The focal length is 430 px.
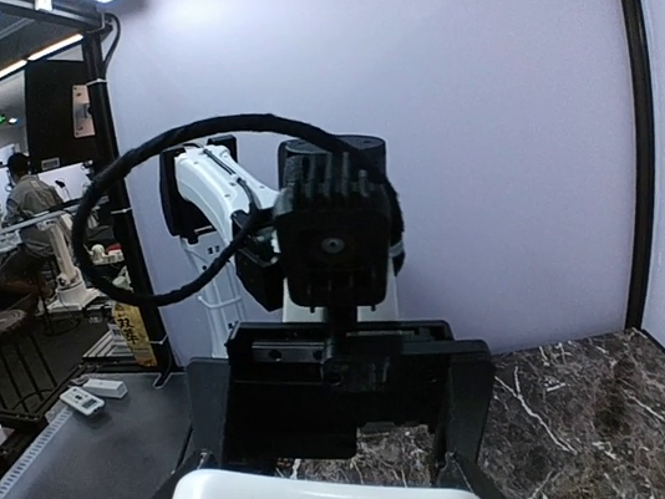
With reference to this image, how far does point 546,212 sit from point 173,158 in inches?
25.16

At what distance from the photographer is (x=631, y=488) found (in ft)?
1.273

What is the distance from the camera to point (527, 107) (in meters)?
0.671

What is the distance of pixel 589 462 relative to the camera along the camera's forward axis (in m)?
0.454

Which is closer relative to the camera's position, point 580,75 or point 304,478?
point 304,478

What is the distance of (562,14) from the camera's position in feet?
2.005

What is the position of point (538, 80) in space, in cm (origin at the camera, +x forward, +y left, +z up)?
(65.4, -36.4, 30.0)

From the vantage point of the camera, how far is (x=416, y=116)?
68.8cm

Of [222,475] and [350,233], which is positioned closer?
[222,475]

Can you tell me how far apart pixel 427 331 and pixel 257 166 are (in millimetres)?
583

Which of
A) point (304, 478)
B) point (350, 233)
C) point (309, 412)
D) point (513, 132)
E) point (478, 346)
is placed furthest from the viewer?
point (513, 132)

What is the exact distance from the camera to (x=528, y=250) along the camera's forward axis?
74.8cm

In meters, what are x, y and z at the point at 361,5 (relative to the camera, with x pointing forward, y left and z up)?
(0.631, -0.049, 0.406)

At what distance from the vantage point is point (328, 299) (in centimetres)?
16.5

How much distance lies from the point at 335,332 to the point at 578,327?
2.649 ft

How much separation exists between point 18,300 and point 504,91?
12.066ft

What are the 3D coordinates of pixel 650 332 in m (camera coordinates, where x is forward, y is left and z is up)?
(0.715, -0.670, -0.172)

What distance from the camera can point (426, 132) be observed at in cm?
69.6

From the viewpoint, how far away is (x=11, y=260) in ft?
9.101

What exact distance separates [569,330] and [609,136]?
15.80 inches

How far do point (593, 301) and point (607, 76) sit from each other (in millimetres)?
452

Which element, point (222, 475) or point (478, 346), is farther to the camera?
point (478, 346)

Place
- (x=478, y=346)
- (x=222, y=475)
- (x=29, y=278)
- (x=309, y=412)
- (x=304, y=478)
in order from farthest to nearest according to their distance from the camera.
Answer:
(x=29, y=278) > (x=304, y=478) > (x=309, y=412) > (x=478, y=346) > (x=222, y=475)
